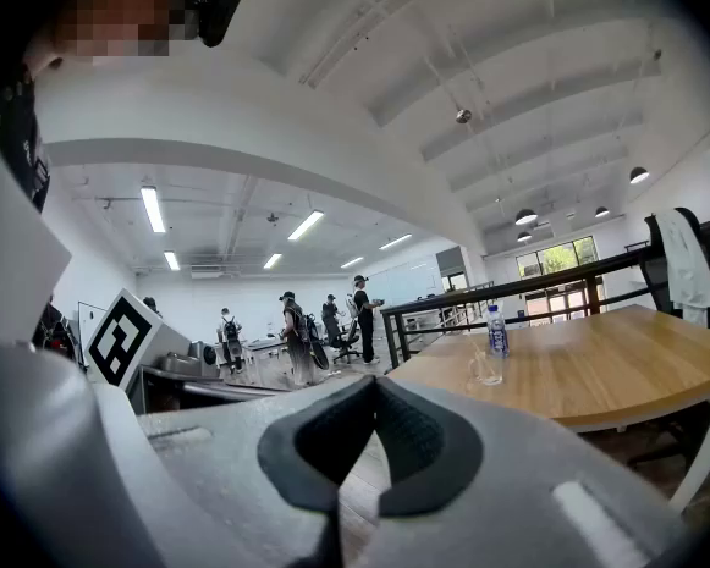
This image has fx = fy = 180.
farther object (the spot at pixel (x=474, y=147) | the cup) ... The spot at pixel (x=474, y=147)
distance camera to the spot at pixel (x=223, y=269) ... 17ft
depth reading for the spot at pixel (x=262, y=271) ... 20ft
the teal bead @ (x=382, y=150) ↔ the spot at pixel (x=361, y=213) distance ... No teal bead in view
